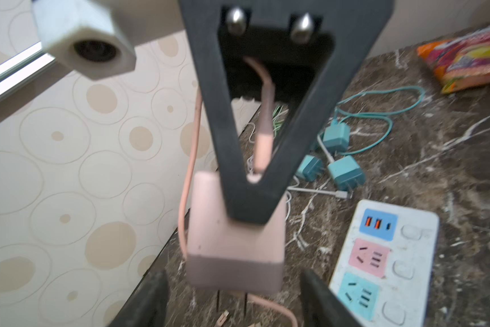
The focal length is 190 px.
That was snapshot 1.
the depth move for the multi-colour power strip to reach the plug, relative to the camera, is farther
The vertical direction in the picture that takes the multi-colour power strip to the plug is up.
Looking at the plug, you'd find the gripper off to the left in this shot.
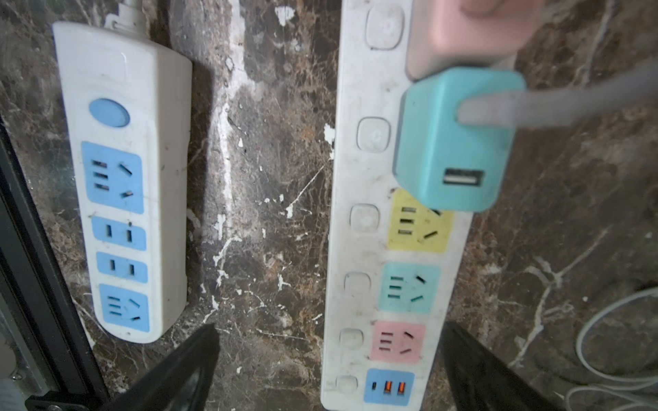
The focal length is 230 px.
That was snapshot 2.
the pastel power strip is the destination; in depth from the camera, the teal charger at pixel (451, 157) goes farther
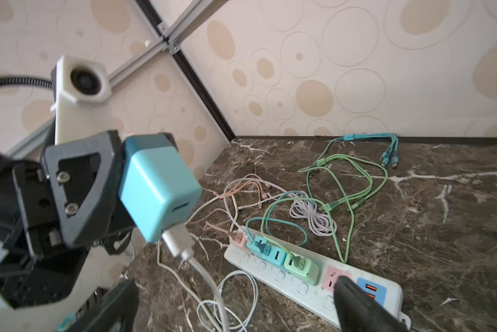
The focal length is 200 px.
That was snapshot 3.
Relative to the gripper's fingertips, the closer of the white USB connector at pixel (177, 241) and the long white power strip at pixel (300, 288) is the white USB connector.
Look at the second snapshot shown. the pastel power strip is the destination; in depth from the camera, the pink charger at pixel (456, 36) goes farther
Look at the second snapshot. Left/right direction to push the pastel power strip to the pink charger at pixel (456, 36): right.
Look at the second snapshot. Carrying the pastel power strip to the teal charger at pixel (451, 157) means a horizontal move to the right in the frame.
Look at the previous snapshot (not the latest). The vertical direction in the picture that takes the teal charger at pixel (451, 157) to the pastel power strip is up.
